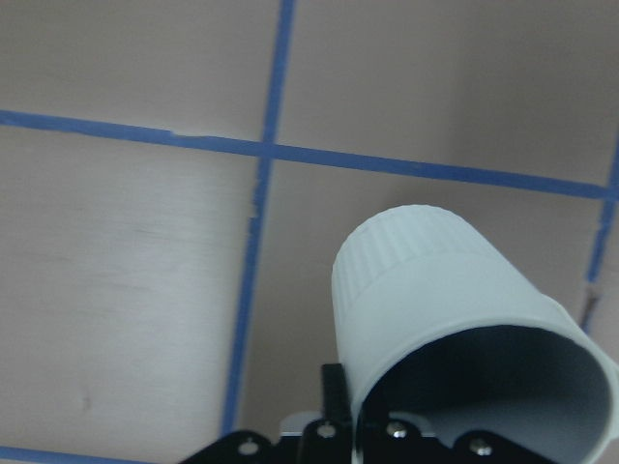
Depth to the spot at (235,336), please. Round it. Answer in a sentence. The picture puts the spot at (235,336) at a depth of 32cm.
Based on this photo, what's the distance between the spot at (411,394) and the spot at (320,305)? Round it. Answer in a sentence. Between the spot at (411,394) and the spot at (320,305), the distance is 13cm.
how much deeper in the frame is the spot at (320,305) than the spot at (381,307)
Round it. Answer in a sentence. Relative to the camera, the spot at (320,305) is deeper than the spot at (381,307) by 17cm.
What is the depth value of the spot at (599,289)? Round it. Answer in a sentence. Looking through the camera, the spot at (599,289) is about 32cm away.
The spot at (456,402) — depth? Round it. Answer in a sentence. In this image, the depth of the spot at (456,402) is roughly 19cm.
